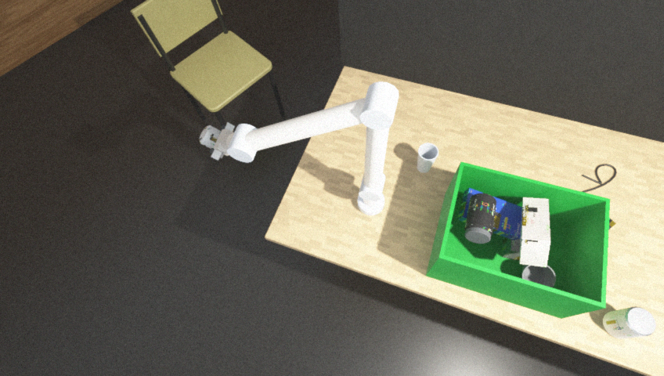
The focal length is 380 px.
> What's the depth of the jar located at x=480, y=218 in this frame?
roughly 39.9 inches
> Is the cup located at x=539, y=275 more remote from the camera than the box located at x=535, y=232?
yes
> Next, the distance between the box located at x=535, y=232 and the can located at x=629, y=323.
roughly 13.7 inches
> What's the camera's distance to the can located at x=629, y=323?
roughly 38.7 inches
